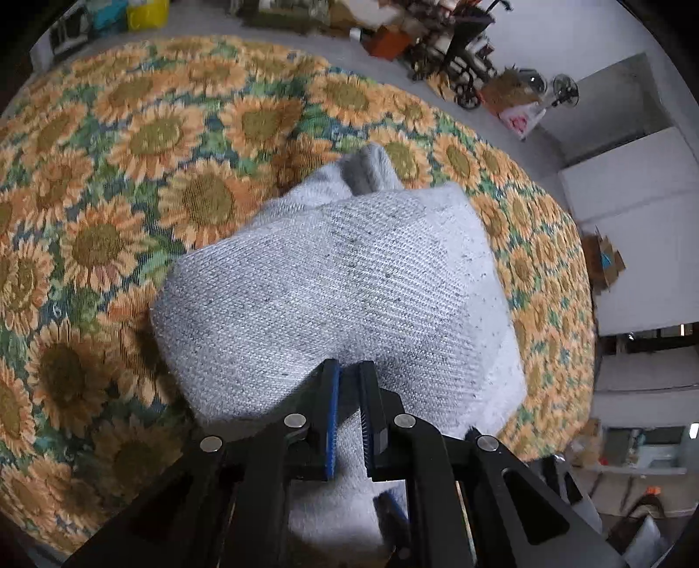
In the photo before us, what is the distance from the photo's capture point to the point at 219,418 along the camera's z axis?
0.339 ft

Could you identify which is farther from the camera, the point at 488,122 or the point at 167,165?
the point at 488,122

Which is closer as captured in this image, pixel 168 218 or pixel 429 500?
pixel 429 500

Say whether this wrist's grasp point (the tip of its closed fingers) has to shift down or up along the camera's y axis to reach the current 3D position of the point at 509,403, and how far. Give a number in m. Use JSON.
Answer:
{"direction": "down", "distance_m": 0.047}

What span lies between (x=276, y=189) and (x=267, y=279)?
103 millimetres

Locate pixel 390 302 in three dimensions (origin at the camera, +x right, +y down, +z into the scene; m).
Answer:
(0.022, 0.002, 0.129)

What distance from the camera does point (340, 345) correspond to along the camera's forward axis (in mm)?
122

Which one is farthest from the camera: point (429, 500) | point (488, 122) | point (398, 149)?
point (488, 122)

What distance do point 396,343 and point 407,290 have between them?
2.7 centimetres

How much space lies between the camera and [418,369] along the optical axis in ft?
0.448

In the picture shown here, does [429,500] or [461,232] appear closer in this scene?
[429,500]

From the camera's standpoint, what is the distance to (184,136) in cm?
15.3

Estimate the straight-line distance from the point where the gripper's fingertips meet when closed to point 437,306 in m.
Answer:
0.060

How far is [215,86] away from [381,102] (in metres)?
0.172

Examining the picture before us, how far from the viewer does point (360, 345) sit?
12.6 centimetres

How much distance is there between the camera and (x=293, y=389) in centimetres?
11.0

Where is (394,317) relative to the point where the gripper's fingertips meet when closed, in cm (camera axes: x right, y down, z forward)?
(2.4, -2.6, 0.0)

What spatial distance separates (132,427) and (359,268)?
17.1 cm

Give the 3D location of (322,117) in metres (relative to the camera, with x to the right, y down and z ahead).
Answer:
(-0.021, -0.160, 0.199)

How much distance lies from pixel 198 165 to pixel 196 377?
0.148 m

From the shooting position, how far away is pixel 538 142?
2.304m

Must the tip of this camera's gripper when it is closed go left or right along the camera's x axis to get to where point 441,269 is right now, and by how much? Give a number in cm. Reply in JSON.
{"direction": "right", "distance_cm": 5.3}

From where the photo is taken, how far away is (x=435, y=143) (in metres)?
0.259

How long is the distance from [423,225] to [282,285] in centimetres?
8.3

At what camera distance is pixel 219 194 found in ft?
0.534

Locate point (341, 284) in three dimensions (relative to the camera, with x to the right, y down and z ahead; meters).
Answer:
(-0.002, -0.007, 0.121)

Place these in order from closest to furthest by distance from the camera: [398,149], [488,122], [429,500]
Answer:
1. [429,500]
2. [398,149]
3. [488,122]
